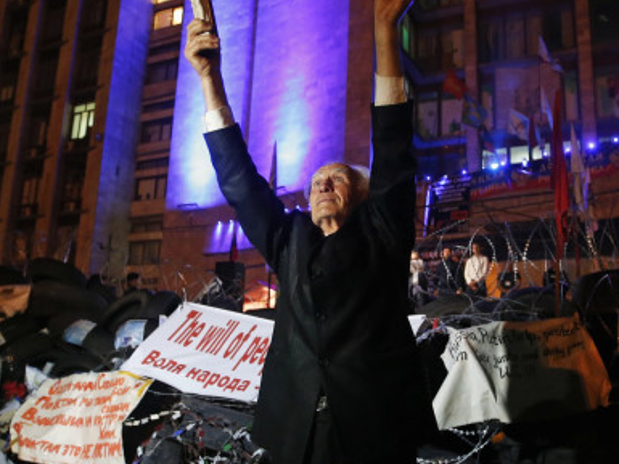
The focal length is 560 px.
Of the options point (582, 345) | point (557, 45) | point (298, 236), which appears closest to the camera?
point (298, 236)

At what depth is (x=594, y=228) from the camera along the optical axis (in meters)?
10.5

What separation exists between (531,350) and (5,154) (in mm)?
37954

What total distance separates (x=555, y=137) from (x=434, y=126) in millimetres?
19756

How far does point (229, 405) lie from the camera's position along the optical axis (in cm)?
518

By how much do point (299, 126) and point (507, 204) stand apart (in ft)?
32.1

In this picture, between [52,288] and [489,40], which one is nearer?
[52,288]

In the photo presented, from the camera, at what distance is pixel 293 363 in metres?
2.11

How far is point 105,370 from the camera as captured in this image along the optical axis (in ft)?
19.5

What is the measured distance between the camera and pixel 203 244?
27.7 meters

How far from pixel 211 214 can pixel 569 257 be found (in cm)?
1642

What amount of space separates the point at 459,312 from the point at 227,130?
13.5ft

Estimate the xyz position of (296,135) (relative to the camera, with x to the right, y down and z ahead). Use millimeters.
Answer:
(-500, -4223, 25192)

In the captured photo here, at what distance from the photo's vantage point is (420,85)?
27.0m

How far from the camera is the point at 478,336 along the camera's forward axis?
4.70 meters

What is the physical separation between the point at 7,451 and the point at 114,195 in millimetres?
28216

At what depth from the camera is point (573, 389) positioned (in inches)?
184

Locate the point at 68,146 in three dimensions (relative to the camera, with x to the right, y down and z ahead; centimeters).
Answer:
(-1393, -489, 3399)

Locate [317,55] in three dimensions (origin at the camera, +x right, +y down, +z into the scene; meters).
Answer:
(0.43, -7.85, 25.58)

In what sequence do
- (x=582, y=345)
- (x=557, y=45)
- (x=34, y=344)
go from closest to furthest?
1. (x=582, y=345)
2. (x=34, y=344)
3. (x=557, y=45)

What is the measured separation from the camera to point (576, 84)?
23.6 metres

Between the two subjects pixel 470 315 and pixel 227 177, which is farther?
pixel 470 315

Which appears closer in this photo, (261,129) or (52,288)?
(52,288)
